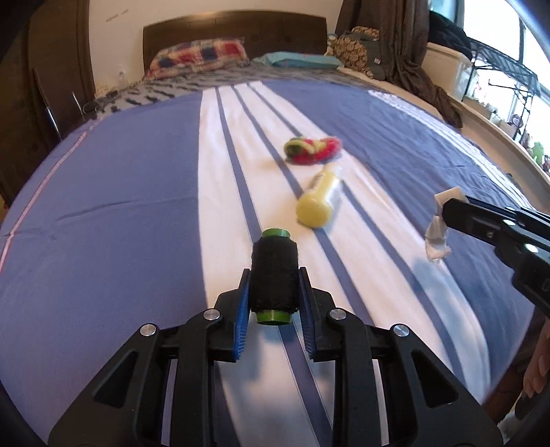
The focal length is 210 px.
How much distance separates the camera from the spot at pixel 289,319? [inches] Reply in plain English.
The distance between the lens and the spot at pixel 289,319 is 3.8 in.

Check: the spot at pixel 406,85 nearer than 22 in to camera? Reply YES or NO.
NO.

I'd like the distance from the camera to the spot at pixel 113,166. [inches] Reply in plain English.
Along the camera's viewing axis, the spot at pixel 113,166 is 10.0 in out.

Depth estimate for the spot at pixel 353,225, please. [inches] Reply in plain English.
Seen from the camera, the spot at pixel 353,225 lies at a depth of 7.2 in.

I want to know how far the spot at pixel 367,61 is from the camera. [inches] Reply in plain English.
The camera is separated from the spot at pixel 367,61 by 42.5 in.

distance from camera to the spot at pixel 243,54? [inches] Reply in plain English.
The camera sees the spot at pixel 243,54 at a depth of 38.7 in.

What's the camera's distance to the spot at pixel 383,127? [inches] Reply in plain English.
The spot at pixel 383,127 is at a depth of 14.9 in.

